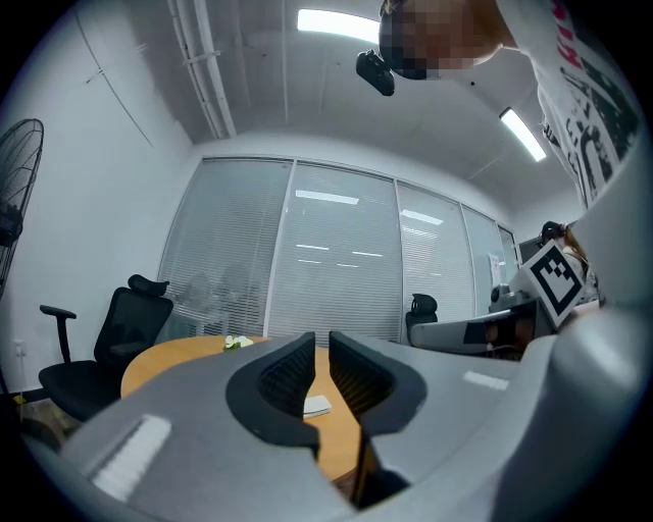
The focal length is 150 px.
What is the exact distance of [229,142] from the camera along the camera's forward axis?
137.0 centimetres

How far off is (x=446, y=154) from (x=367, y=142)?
166.6 centimetres

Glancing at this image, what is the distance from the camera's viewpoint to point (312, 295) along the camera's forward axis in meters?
1.158

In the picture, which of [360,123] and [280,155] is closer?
[280,155]

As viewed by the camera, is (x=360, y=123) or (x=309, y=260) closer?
(x=309, y=260)

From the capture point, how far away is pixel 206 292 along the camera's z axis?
3.394 feet

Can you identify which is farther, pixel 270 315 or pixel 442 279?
pixel 442 279

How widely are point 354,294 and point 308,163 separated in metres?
1.360

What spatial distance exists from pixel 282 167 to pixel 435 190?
1.890 meters

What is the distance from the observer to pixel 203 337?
0.714 meters

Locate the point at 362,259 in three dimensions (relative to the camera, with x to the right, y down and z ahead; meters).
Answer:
(0.339, -0.003, 1.286)

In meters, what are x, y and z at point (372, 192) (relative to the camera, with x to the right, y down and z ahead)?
(0.518, -0.703, 1.476)

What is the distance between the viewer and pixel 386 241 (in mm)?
1365

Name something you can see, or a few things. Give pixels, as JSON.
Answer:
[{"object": "glasses case", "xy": [317, 405]}]

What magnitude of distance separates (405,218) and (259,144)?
70.72 inches

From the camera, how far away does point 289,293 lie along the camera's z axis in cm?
113.4

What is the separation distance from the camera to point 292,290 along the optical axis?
3.751 ft

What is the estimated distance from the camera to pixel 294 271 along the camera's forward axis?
1177mm
